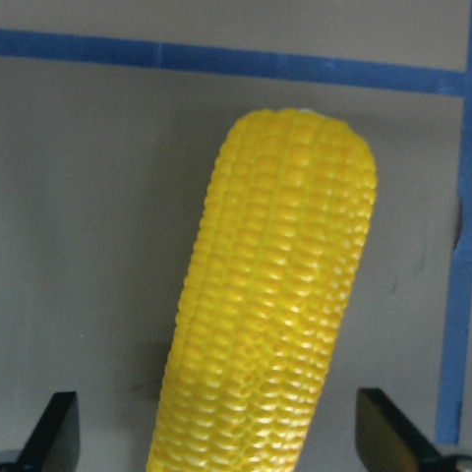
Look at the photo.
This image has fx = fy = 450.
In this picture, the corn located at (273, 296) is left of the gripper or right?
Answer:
From what I can see, right.
